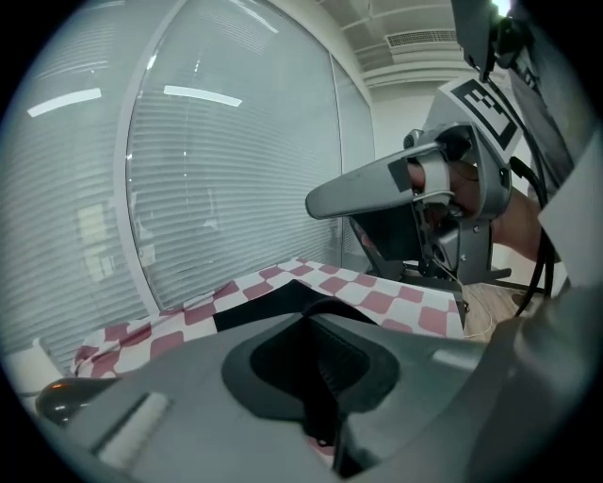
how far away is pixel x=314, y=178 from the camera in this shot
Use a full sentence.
The distance from the camera to pixel x=314, y=178 is 0.711 meters.
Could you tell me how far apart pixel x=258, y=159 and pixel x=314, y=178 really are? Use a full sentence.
In the real scene, pixel x=258, y=159 and pixel x=314, y=178 are separated by 0.334 meters, point to point.
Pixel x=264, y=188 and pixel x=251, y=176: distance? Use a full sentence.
The real-world distance between pixel x=264, y=188 and pixel x=251, y=176 is approximately 0.066 meters.
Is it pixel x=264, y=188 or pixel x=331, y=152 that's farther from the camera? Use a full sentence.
Of the pair pixel x=264, y=188 and pixel x=331, y=152, the one farther out is pixel x=331, y=152.
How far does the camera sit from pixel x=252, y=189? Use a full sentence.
From the viewpoint of this photo, pixel x=252, y=189 is 0.467 meters away.
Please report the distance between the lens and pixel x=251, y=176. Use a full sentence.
Pixel x=251, y=176 sits 0.454 meters from the camera.
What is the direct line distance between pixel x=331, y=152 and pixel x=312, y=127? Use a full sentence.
Between pixel x=331, y=152 and pixel x=312, y=127, the distance is 0.208 meters.
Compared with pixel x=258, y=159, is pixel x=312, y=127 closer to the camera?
no
